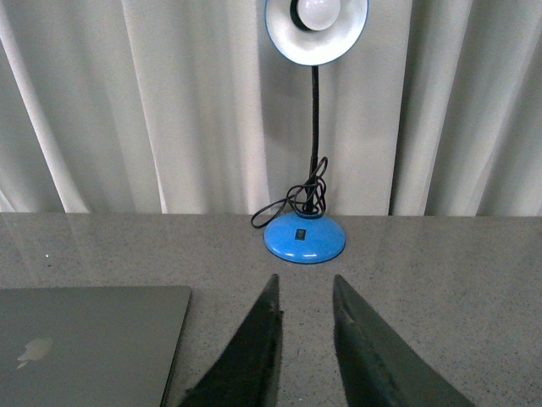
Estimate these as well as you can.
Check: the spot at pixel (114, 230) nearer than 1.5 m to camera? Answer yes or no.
Yes.
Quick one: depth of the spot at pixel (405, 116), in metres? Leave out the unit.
0.571
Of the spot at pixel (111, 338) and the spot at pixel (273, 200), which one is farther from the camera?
spot at pixel (273, 200)
